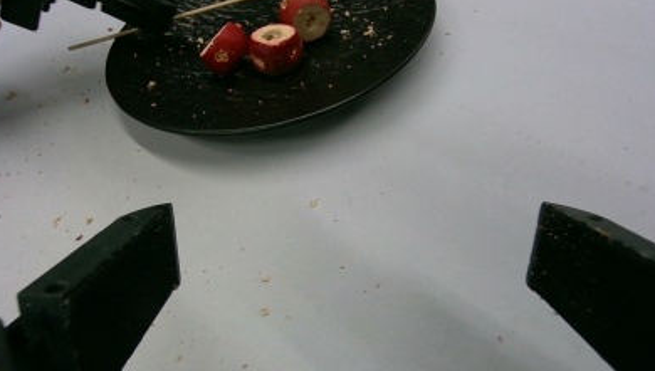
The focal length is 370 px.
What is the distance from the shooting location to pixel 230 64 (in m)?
0.21

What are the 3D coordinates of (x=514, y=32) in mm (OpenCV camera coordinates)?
(113, -92, 221)

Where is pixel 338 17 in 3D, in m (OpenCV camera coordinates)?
(0.007, -0.111, 0.239)

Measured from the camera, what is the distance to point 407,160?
0.17 metres

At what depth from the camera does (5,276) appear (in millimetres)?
166

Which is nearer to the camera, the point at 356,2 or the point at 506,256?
the point at 506,256

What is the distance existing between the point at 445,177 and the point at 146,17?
208 mm

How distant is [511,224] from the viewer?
148 mm

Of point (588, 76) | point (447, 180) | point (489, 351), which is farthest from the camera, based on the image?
point (588, 76)

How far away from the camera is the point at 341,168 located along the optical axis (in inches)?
6.97

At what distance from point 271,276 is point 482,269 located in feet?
0.27

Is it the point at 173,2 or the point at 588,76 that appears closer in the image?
the point at 588,76

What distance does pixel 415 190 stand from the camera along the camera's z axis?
164 mm

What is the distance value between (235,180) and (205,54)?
78 mm

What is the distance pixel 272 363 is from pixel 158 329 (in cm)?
4.9

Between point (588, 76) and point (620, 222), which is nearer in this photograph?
point (620, 222)

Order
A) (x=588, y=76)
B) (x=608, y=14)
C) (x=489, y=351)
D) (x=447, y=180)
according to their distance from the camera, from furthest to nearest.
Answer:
1. (x=608, y=14)
2. (x=588, y=76)
3. (x=447, y=180)
4. (x=489, y=351)

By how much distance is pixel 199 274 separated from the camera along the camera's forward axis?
0.15m

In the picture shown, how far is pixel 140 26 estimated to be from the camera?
0.23 metres

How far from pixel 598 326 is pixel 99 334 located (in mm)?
96

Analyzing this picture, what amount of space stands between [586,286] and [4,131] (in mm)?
318

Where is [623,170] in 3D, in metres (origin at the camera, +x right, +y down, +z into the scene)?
(0.124, -0.006, 0.155)

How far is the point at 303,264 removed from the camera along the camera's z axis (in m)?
0.15
